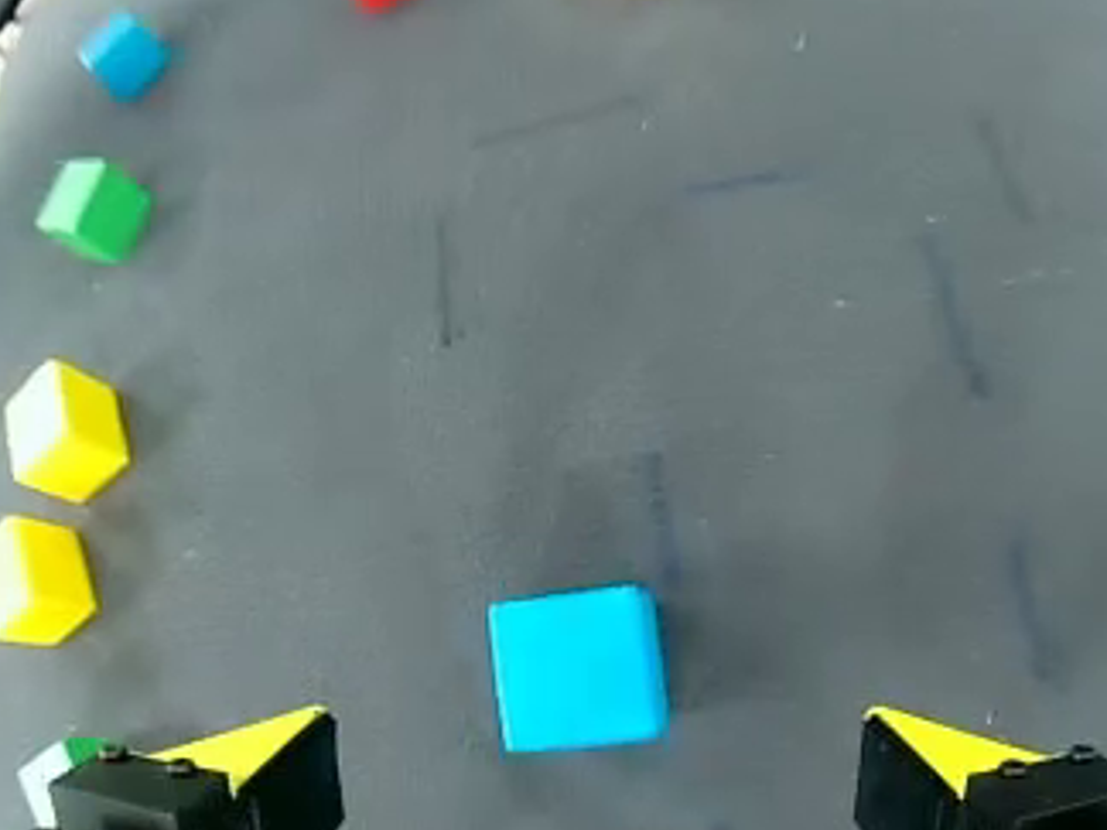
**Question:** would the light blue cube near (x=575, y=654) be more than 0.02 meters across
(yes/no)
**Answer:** Yes.

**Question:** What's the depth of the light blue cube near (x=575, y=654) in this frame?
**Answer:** Its depth is about 0.14 meters.

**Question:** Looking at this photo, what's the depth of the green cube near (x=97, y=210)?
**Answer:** About 0.20 meters.

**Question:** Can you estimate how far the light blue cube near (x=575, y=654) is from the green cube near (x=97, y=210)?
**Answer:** They're about 0.23 meters apart.

